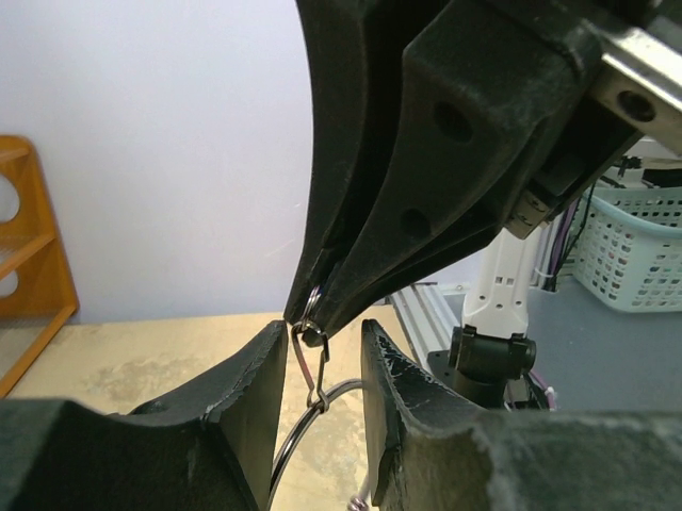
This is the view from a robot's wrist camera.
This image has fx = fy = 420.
Camera distance of the spot at pixel (67,63) (mm)? Answer: That's 567 mm.
What is the direct line distance between the spot at pixel (84,177) and the spot at pixel (167,248) (mm)? Answer: It comes to 164 mm.
In this picture, how far from the camera is the spot at pixel (273,115) (mm)? Answer: I'd estimate 634 mm.
Which has more distance from the camera: the spot at pixel (87,78) or the spot at pixel (167,248)? Answer: The farther one is the spot at pixel (167,248).
How far off is the spot at pixel (84,177) from whoever took this picture (mm)? Answer: The spot at pixel (84,177) sits about 637 mm away.
Compute the depth of the spot at pixel (566,273) in camera coordinates. Use mm. Answer: About 792 mm.
